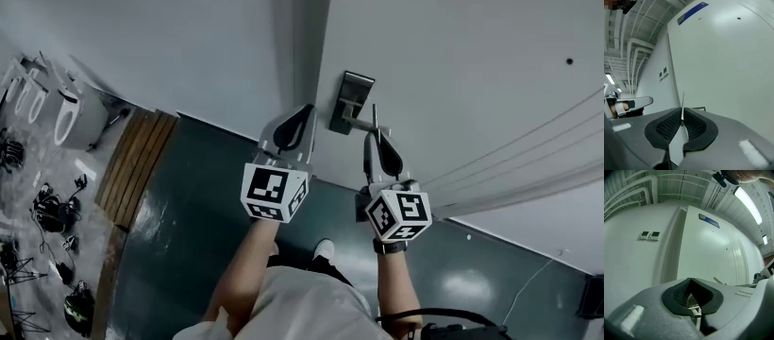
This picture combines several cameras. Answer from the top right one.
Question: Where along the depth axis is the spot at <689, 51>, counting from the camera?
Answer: 25.8 cm.

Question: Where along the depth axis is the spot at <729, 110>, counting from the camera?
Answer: 16.7 cm.

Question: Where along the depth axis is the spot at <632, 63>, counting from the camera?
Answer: 102.3 cm.

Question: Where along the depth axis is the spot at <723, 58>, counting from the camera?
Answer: 17.8 cm.

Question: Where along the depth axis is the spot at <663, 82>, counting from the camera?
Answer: 56.3 cm.

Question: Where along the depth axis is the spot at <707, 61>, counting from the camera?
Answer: 21.1 cm.

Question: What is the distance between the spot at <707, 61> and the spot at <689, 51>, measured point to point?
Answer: 11.1 cm.

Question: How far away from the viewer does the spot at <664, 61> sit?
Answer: 56.4 cm.

